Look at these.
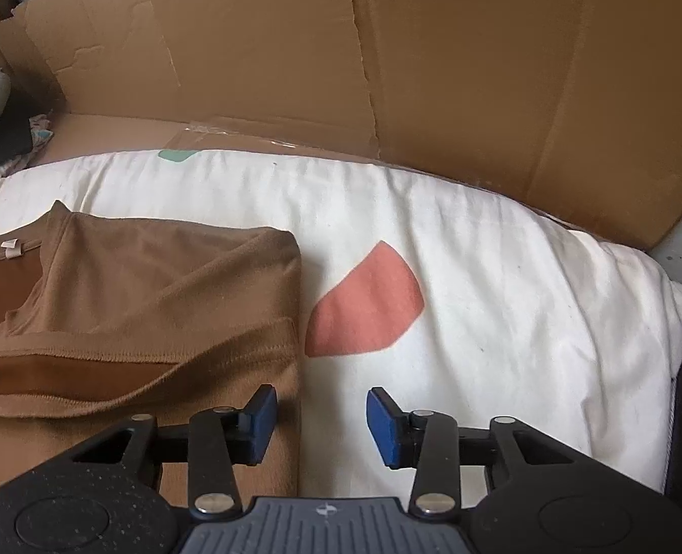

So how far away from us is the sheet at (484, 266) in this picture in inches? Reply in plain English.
Maybe 8.1 inches.
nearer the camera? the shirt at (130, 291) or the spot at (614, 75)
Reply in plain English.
It's the spot at (614, 75).
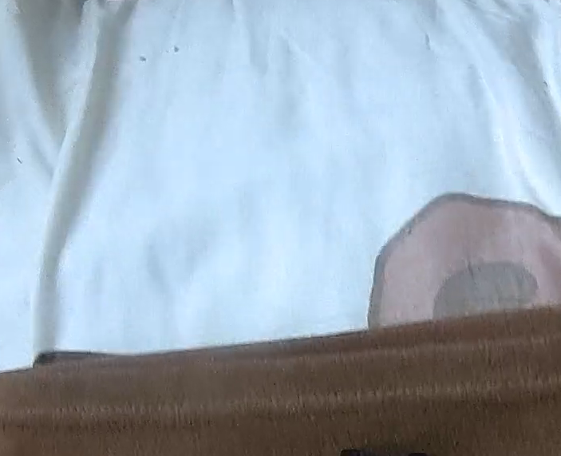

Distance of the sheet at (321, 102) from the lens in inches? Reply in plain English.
It's about 7.8 inches away.
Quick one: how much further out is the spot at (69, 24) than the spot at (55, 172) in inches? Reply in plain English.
My estimate is 1.9 inches.
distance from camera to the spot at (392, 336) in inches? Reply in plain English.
5.8 inches.
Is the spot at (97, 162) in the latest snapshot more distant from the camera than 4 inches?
Yes
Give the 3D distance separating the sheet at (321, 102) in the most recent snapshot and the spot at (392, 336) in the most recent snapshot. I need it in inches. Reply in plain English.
That's roughly 3.5 inches.
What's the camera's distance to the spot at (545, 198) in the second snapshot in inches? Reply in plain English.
Its depth is about 6.1 inches.
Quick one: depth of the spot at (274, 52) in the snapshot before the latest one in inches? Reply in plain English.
Looks like 9.3 inches.
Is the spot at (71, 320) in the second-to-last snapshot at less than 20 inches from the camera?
Yes
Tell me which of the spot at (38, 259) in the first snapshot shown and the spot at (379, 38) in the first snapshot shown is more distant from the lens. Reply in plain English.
It would be the spot at (38, 259) in the first snapshot shown.
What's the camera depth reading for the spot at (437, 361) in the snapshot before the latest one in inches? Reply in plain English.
Maybe 7.3 inches.
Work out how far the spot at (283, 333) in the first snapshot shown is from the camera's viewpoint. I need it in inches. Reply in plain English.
Looks like 7.4 inches.
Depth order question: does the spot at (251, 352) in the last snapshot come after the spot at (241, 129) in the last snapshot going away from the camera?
No
